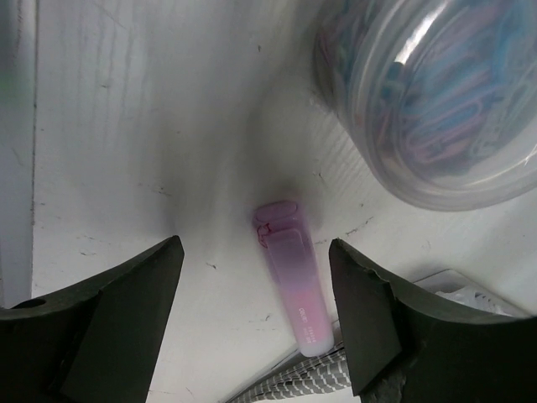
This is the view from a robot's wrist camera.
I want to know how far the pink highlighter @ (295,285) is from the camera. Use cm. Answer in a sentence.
The camera is 16.2 cm from the pink highlighter @ (295,285).
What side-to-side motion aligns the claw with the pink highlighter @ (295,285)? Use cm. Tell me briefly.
Estimate: 2.0 cm to the right.
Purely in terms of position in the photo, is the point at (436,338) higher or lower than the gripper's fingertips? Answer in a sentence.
In the photo, the point at (436,338) appears lower than the gripper's fingertips.
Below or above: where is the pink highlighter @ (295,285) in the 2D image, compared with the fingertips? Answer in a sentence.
In the 2D image, the pink highlighter @ (295,285) is below the fingertips.
